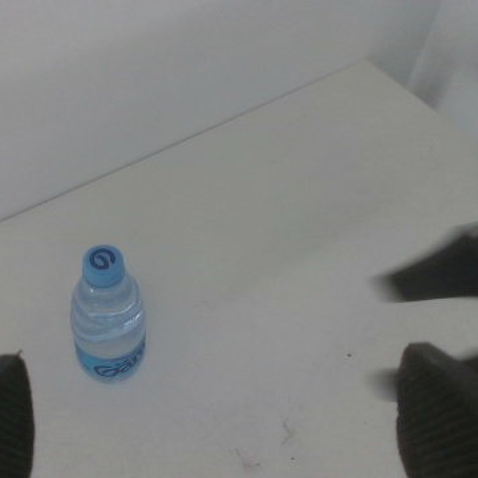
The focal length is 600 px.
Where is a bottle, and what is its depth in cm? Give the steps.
Position in the image: (106, 306)
Edge pixels: (71, 318), (142, 308)
Size in the image = √((142 - 71)² + (318 - 308)²) = 72 px
Actual size ≈ 6.0 cm
Distance = focal length · actual size / size in the image = 600 · 6.0 / 72 = 50.0 cm
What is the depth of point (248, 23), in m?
0.709
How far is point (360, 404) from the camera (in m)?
0.577
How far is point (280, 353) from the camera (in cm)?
60.9
